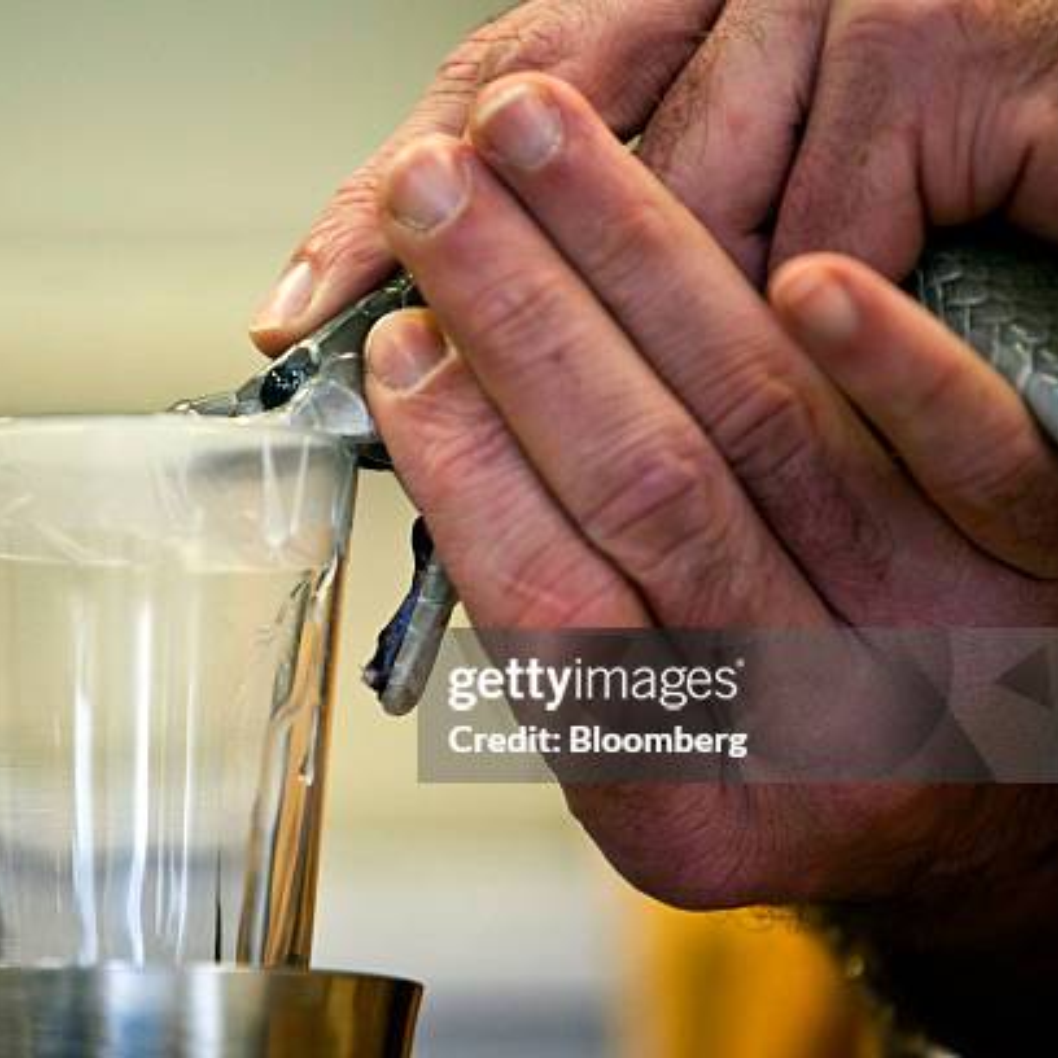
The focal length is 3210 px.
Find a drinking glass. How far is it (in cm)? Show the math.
Location: (125, 680)
Edge pixels: (125, 421), (130, 960)
Span in the image = √((130 − 125)² + (960 − 421)²) = 539 px
Real span ≈ 8.1 cm
Depth = focal length × real span / span in the image = 3210 × 8.1 / 539 = 48.2 cm
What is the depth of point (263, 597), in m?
0.487
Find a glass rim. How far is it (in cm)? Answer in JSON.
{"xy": [110, 418], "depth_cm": 47.7}
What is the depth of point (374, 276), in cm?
58.4
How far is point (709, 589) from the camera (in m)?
0.564
